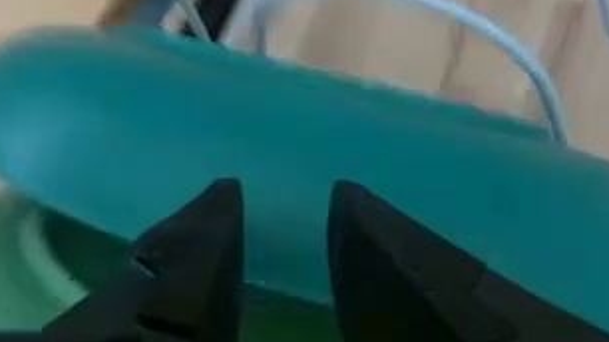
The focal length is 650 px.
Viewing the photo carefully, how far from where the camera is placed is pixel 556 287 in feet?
0.415

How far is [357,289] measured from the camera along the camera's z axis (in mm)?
89

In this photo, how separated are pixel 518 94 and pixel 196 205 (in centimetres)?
30.1

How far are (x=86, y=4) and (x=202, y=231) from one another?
1.351 feet

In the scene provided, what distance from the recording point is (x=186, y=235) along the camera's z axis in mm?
83

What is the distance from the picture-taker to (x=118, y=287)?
69 mm

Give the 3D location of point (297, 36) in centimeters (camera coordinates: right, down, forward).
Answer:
(-0.5, -8.4, 40.1)

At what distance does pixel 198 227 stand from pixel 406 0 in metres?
0.339

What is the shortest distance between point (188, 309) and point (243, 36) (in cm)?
35.7

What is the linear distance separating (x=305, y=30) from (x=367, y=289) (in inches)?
13.07

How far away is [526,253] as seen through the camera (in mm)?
128

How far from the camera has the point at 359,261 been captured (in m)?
0.088

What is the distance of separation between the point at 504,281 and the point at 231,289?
33 mm

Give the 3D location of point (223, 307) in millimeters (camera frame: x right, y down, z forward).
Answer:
(-10, 17, 80)

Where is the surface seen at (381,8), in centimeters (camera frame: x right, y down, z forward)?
(4.6, -10.0, 39.8)

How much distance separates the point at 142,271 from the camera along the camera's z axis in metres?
0.073

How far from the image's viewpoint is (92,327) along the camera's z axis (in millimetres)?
60

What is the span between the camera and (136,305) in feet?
0.213
